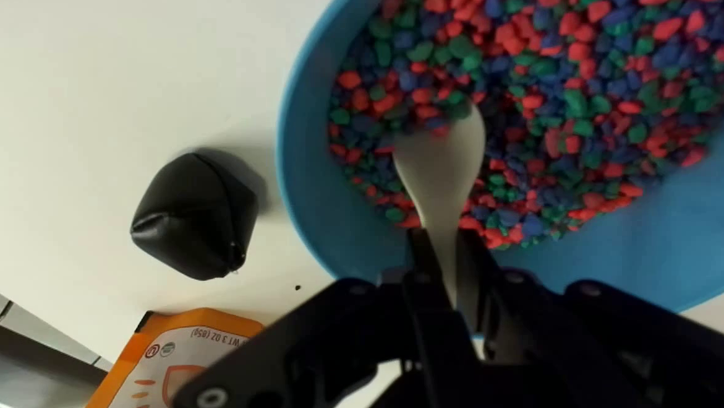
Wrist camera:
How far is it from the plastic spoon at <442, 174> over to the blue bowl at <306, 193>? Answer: 5.0 centimetres
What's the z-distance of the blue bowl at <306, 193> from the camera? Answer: 16.7 centimetres
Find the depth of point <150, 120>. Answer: 22.1 centimetres
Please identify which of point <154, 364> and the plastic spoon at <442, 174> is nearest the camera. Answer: The plastic spoon at <442, 174>
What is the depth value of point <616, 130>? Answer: 16.3 centimetres
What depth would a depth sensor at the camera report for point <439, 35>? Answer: 14.8 centimetres
